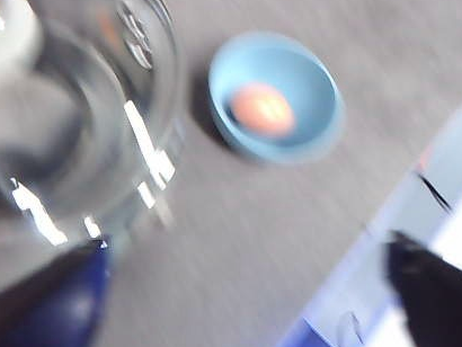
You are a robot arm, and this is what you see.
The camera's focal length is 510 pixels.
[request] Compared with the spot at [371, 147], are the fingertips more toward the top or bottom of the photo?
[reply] bottom
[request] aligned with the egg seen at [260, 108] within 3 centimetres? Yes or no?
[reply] no
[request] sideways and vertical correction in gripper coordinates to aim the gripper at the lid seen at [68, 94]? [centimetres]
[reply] left 13.3; down 2.5
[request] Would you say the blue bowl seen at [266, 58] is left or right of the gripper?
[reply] right
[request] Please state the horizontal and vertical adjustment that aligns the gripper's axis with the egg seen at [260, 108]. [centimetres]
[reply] right 1.1; down 5.4
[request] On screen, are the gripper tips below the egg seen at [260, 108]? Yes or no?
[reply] yes
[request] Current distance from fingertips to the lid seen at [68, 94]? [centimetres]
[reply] 28.6
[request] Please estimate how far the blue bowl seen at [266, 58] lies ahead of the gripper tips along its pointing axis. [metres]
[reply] 0.354
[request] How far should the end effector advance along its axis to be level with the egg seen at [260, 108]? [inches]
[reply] 12.5
